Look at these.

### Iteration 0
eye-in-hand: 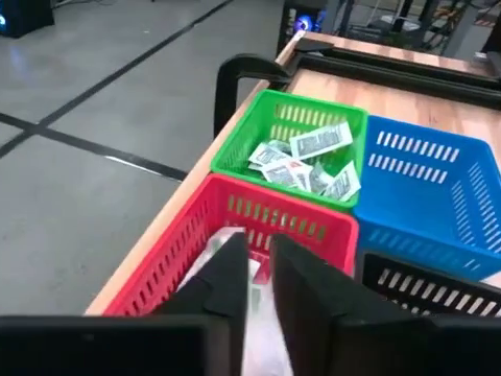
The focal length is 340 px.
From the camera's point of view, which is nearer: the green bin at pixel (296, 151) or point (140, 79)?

green bin at pixel (296, 151)

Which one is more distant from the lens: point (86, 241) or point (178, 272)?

point (86, 241)


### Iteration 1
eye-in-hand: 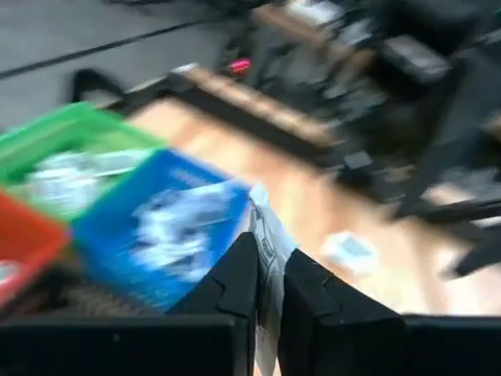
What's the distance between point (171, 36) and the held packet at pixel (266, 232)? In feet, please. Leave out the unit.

12.2

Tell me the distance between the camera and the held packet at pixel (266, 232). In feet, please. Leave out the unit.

0.3

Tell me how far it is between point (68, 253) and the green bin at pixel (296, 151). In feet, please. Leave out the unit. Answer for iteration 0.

3.8

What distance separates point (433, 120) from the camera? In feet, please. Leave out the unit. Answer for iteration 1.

0.5

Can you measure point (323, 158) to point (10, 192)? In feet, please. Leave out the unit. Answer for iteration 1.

1.5

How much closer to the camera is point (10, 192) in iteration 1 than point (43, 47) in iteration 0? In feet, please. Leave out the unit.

7.5

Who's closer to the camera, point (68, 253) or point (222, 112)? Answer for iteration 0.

point (222, 112)

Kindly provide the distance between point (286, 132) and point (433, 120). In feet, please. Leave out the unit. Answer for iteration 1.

1.5

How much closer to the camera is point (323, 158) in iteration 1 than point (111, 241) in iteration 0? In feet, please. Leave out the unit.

2.3

